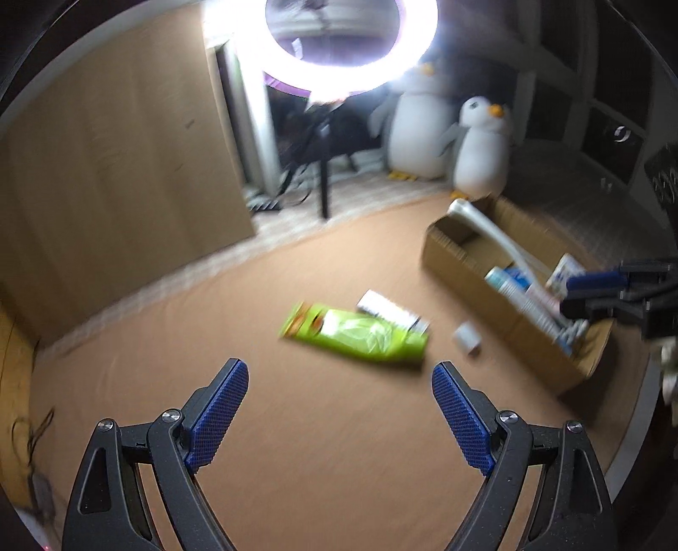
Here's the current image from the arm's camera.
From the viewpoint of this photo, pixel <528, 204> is 43.6 cm away.
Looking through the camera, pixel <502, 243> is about 26.4 cm away.
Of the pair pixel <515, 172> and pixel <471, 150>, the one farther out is pixel <515, 172>.
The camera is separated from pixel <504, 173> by 37.6 cm.
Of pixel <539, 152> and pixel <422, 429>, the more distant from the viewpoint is pixel <539, 152>.
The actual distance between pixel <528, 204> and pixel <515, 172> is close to 19.6 cm.
